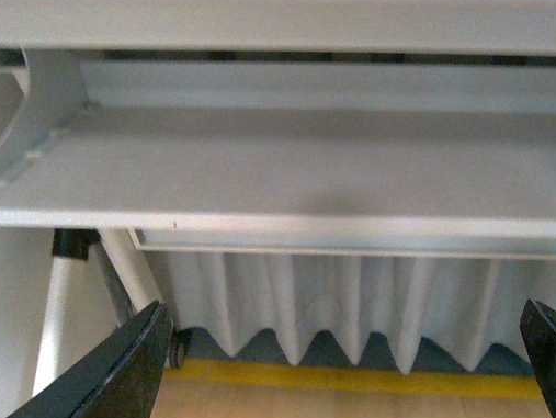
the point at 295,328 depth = 0.823 meters
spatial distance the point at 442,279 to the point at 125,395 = 0.821 meters
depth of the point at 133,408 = 0.084 meters
